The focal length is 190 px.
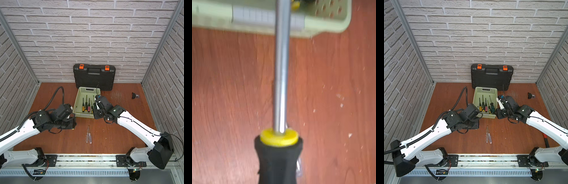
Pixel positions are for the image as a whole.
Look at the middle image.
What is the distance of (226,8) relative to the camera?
0.189 metres

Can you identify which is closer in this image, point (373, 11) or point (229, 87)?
point (229, 87)

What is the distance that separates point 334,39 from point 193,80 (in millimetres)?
232

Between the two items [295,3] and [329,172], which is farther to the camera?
[329,172]

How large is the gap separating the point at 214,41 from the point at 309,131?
0.193 meters

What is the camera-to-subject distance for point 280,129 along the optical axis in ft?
0.245

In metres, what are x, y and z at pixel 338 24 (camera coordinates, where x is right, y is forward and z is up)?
(0.064, 0.240, 0.073)

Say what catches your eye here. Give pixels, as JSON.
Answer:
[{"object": "screwdriver", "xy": [276, 175]}]

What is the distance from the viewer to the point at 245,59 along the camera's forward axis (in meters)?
0.279

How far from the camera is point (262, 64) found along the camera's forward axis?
288mm

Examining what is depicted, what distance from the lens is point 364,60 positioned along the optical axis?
1.196ft

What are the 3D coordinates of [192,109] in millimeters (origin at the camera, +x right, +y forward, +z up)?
(-122, 250, -22)

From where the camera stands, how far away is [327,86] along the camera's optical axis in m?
0.332

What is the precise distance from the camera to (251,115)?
0.279 meters

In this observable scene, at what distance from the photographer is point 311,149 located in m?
0.318

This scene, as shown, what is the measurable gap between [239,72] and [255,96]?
0.125ft

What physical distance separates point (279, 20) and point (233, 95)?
0.214m

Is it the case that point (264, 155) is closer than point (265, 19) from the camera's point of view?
Yes
